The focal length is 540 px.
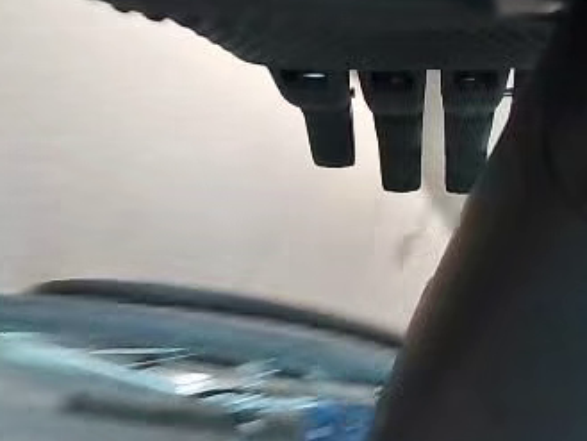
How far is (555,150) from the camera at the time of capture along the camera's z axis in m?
0.047

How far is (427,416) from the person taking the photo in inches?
2.46

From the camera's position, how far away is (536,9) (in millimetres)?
52

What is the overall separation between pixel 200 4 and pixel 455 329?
0.044m

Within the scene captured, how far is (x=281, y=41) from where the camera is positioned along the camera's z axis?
0.073 metres

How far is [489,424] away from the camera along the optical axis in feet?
0.188

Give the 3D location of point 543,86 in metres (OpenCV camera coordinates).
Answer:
(0.025, -0.014, 0.050)

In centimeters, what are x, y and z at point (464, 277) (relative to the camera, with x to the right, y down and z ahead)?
(1.8, 0.6, 5.5)

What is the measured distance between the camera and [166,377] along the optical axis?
0.424 metres

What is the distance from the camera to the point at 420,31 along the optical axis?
6.6 centimetres

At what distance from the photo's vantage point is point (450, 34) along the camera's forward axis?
6.7 centimetres

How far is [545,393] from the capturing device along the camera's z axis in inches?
2.08

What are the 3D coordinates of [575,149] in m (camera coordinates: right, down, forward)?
(0.025, -0.007, 0.045)
